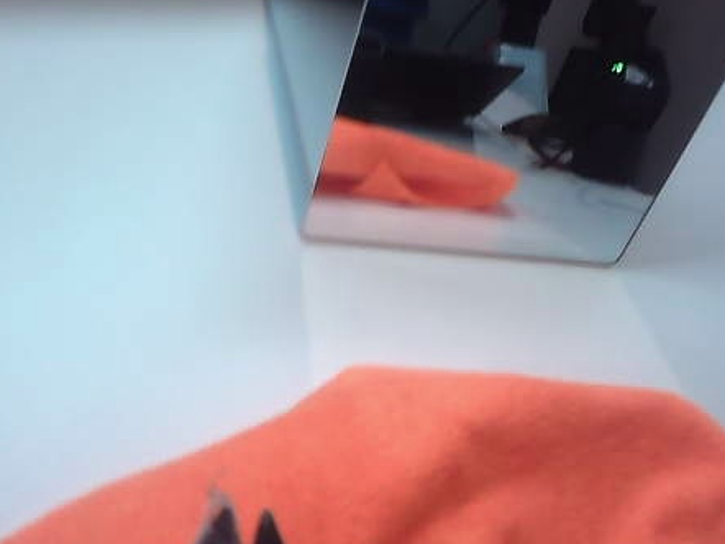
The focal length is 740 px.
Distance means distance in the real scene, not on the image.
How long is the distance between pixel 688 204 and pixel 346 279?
10.67 inches

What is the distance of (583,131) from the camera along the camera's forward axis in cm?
37.9

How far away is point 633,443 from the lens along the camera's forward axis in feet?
1.134

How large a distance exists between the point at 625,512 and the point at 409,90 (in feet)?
0.681

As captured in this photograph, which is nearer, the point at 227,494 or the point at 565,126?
the point at 227,494

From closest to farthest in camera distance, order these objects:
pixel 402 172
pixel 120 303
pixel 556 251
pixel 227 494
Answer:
pixel 227 494 < pixel 120 303 < pixel 402 172 < pixel 556 251

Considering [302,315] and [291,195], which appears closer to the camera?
[302,315]

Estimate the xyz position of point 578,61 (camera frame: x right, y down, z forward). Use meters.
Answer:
(0.100, -0.098, 0.351)

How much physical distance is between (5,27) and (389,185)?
0.229 meters

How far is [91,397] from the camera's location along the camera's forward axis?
293 millimetres

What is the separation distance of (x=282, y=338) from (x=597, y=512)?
6.07 inches

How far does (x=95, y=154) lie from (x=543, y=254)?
0.820ft

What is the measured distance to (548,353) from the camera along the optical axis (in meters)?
0.393

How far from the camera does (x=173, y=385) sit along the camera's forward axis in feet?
1.011

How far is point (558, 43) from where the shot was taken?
342 millimetres

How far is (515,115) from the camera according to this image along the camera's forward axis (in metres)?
0.362

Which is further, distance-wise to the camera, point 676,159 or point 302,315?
point 676,159

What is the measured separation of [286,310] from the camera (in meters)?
0.350

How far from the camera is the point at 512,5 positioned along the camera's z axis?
0.324 m

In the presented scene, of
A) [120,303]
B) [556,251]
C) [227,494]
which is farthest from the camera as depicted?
[556,251]

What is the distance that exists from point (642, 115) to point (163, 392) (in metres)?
0.267

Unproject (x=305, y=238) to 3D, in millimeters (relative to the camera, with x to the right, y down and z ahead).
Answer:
(-29, -17, 379)

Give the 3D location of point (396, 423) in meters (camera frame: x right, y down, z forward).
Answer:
(0.012, 0.056, 0.281)
